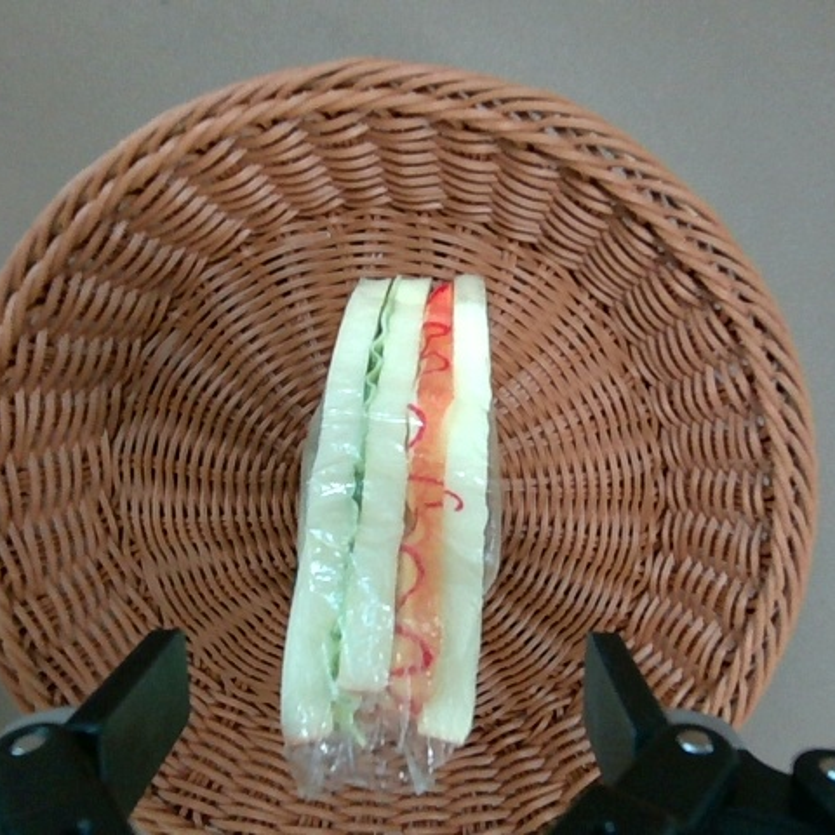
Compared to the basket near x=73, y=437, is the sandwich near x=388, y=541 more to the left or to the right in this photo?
Right.
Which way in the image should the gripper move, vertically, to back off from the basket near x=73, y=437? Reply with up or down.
Down.
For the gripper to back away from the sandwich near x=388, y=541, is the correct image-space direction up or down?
Down.
